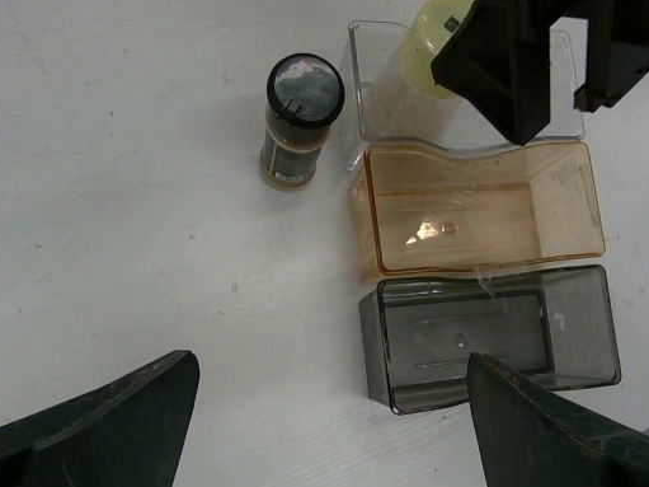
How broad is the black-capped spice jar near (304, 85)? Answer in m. About 0.036 m.
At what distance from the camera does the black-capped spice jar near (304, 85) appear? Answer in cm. 25.7 cm or so.
